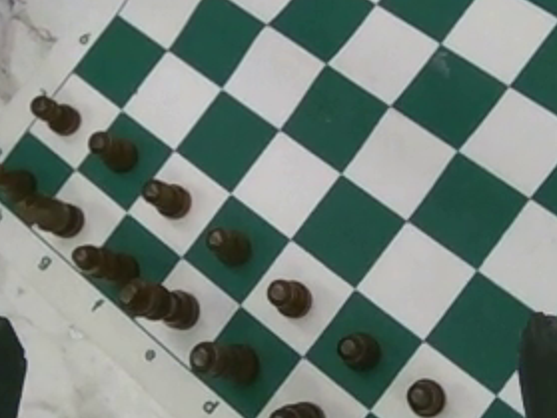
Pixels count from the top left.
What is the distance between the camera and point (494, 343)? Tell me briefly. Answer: Roughly 13.9 inches from the viewpoint.
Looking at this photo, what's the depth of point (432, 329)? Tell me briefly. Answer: Its depth is about 14.3 inches.
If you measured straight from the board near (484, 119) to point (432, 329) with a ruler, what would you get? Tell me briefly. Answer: approx 3.7 inches
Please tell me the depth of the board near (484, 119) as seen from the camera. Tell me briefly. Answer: The board near (484, 119) sits about 14.8 inches away.
